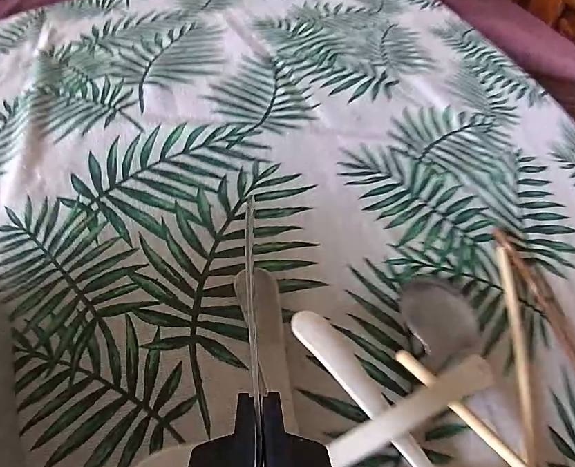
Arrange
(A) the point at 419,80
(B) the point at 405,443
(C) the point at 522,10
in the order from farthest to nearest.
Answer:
(C) the point at 522,10
(A) the point at 419,80
(B) the point at 405,443

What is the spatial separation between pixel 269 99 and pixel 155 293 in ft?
0.542

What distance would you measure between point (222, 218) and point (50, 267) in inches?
3.59

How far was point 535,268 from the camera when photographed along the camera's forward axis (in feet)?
0.745

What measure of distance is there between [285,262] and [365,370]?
64 mm

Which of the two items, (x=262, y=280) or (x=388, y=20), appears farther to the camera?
(x=388, y=20)

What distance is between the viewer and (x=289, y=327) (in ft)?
0.601

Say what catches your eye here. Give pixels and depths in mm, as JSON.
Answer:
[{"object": "metal fork", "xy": [251, 300], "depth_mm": 185}, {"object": "leaf-print table", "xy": [189, 72], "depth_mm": 301}, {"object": "metal spoon", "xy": [438, 313], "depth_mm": 195}]

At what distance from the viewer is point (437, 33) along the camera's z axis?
1.399 ft

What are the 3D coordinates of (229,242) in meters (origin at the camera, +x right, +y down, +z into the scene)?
(-0.029, 0.004, 0.208)

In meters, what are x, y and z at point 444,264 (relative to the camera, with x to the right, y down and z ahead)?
(0.084, 0.015, 0.218)

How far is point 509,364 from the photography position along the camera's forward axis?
185 mm

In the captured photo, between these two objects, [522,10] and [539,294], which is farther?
[522,10]

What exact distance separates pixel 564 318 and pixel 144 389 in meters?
0.228

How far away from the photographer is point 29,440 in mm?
134

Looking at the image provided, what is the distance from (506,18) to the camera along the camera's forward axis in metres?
0.831

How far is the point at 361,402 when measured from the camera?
15.5 centimetres

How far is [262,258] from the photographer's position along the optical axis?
0.204 m
